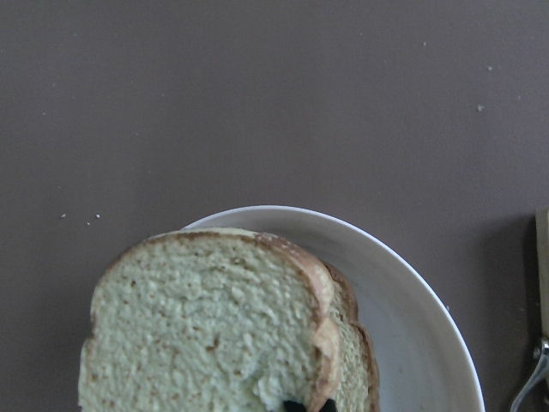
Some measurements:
(1) Judging from the image, how far is pixel column 454, row 156 from pixel column 245, row 92?
[a] 12.6 cm
[b] 27.6 cm
[c] 18.6 cm
Solution: [a]
(2) How far into the scene is pixel column 449, row 277, counting from the camera?
[a] 20.2 cm
[b] 41.3 cm
Solution: [a]
(3) Estimate the distance between the camera and pixel column 215, row 273.
[a] 6.7 cm
[b] 53.3 cm
[c] 13.3 cm
[d] 26.7 cm
Solution: [c]
(4) which of pixel column 223, row 372 and pixel column 245, row 92 does the camera see from farther away
[a] pixel column 223, row 372
[b] pixel column 245, row 92
Solution: [b]
